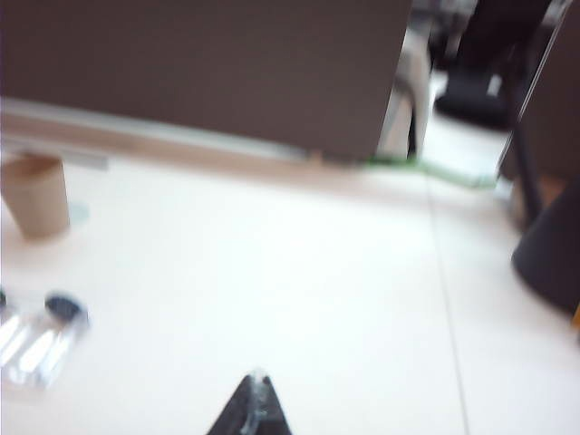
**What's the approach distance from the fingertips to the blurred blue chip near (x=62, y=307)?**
Around 222 millimeters forward.

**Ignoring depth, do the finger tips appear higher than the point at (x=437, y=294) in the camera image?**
No.

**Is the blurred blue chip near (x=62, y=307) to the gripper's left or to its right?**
Left, I think.

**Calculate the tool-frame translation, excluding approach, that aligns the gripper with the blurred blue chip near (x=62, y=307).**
Go 215 millimeters left and 197 millimeters down.

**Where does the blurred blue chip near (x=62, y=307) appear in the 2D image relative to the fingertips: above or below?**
The blurred blue chip near (x=62, y=307) appears above the fingertips in the 2D image.

